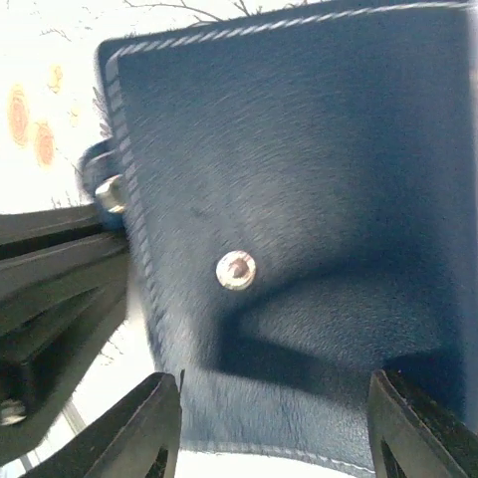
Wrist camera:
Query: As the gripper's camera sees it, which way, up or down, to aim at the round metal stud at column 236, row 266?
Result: Up.
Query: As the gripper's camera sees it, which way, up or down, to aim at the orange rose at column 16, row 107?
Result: Up.
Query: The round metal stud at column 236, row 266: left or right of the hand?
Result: Left.
